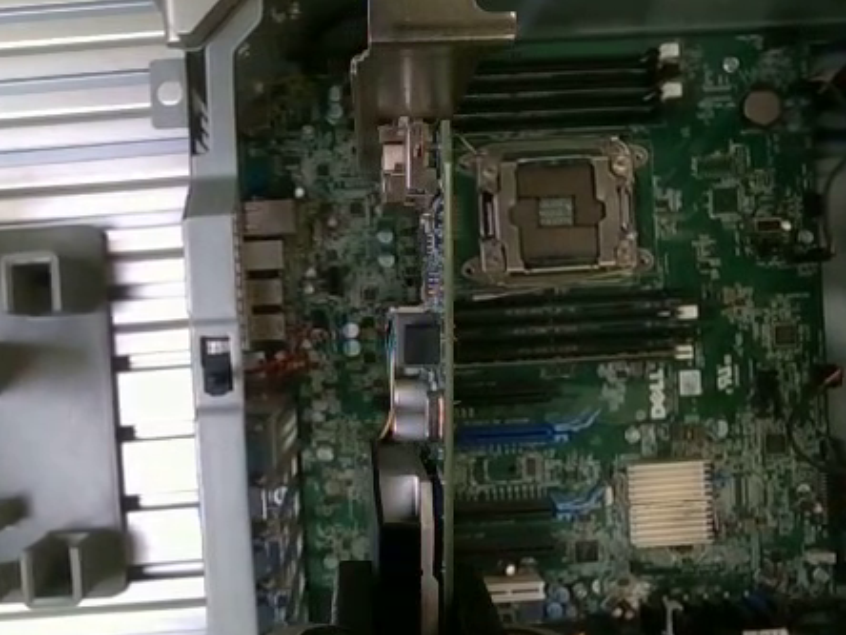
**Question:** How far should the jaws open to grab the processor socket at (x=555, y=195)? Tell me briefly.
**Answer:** Looks like 80 millimeters.

